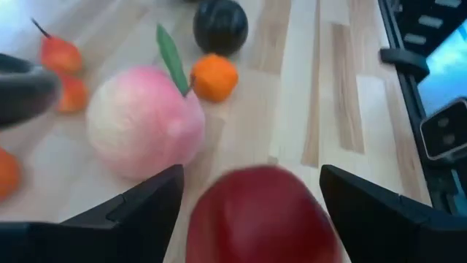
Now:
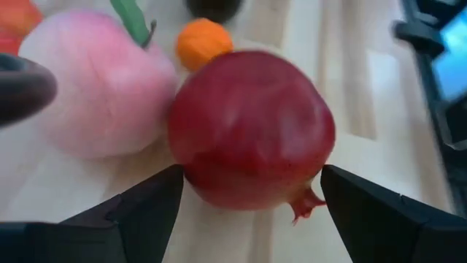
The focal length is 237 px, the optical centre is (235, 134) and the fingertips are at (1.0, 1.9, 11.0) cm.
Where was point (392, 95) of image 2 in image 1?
[379, 114]
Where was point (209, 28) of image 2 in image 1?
[218, 64]
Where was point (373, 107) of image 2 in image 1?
[362, 126]
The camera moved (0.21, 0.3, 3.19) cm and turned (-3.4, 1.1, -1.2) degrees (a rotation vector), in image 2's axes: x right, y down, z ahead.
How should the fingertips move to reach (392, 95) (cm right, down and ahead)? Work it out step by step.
In image 1: (379, 114)
Lens distortion: small
Without the rotation = (379, 114) rotated by (3.4, -1.1, 1.2) degrees = (374, 103)
Shift in x = 374 − 392 = -18 px
Pixels from centre = 374 − 235 = 139 px
Depth = (focal length × move right − pixels from centre × move ahead) ÷ shift = (237 × 0.21 − 139 × 3.19) ÷ (-18) = (49.77 − 443.41) ÷ (-18) = -393.64 ÷ (-18) = 21.9 cm
Right of the camera ≈ 14.8 cm
Down from the camera ≈ -3.6 cm
From the fingertips = (right, down, depth) − fingertips = (14.8, -3.6, 21.9) − (1.0, 1.9, 11.0) = (13.8, -5.5, 10.9) cm
If I closed now, would that point be between the fingertips? no
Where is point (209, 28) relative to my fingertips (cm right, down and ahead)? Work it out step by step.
In image 1: (218, 64)
Lens distortion: small
Without the rotation = (218, 64) rotated by (3.4, -1.1, 1.2) degrees = (215, 48)
Shift in y = 48 − 28 = 20 px
Pixels from centre = 48 − 134 = -86 px
Depth = (focal length × move down − pixels from centre × move ahead) ÷ shift = (237 × 0.3 − (-86) × 3.19) ÷ 20 = (71.1 − (-274.34)) ÷ 20 = 345.44 ÷ 20 = 17.3 cm
Right of the camera = (x − centre x) × depth ÷ focal length = (209 − 235) × 17.3 ÷ 237 = -1.9 cm
Down from the camera = (y − centre y) × depth ÷ focal length = (28 − 134) × 17.3 ÷ 237 = -7.7 cm
From the fingertips = (right, down, depth) − fingertips = (-1.9, -7.7, 17.3) − (1.0, 1.9, 11.0) = (-2.9, -9.6, 6.3) cm
If I closed now, would that point be between the fingertips? no
